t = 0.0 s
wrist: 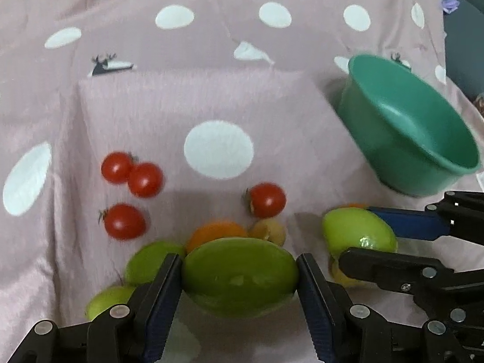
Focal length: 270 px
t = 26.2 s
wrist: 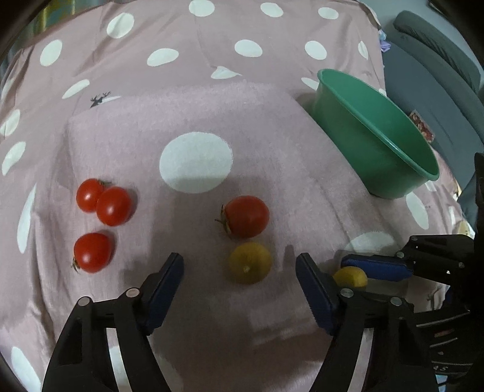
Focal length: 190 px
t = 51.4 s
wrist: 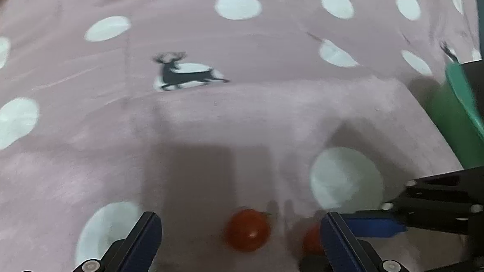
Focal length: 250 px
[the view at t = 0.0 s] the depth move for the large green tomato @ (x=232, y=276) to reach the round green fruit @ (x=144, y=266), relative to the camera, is farther
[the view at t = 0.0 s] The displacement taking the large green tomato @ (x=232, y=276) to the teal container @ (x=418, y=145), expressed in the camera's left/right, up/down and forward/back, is 6.3 in to the right, 2.8 in up and 4.0 in forward.
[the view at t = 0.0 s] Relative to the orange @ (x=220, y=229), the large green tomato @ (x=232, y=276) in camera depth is closer.
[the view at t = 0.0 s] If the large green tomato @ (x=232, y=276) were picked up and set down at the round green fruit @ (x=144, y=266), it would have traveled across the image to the left.
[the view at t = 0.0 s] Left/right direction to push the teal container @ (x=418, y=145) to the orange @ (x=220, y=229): left.
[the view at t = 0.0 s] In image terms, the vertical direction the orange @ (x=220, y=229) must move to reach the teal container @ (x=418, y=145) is up.
